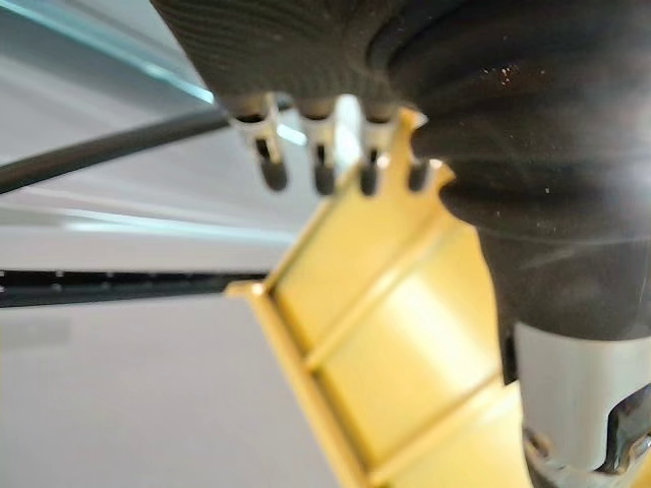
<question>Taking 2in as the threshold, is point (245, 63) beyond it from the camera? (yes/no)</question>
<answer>Yes</answer>
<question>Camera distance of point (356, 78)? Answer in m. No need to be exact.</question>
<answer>0.09m</answer>
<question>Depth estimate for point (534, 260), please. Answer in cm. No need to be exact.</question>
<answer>7cm</answer>
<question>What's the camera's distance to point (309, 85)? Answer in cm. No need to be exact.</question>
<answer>10cm</answer>
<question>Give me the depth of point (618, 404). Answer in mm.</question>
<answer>81mm</answer>
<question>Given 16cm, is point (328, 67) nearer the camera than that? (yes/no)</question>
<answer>Yes</answer>
